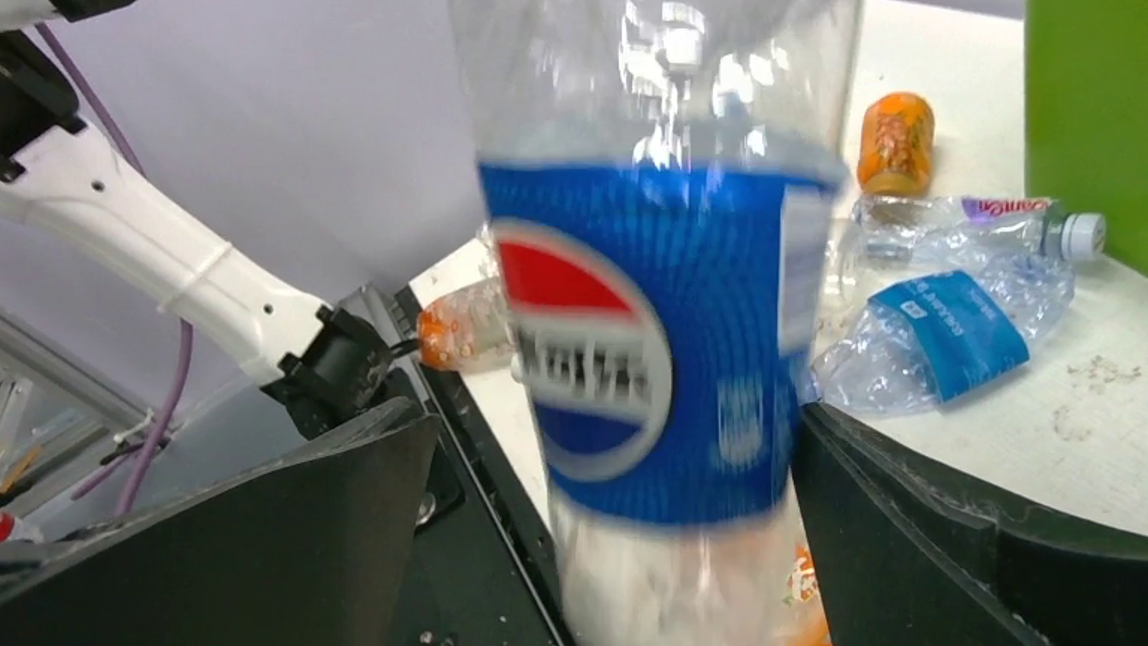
What sign is the crushed orange bottle seen at (896, 157)'s horizontal offset from centre if leftward counts as positive, positive or negative?
Negative
If the gripper drifted off the crushed orange bottle seen at (896, 157) and ended up over the white cap seen at (1084, 229), which way did it drift, right or left?
Right
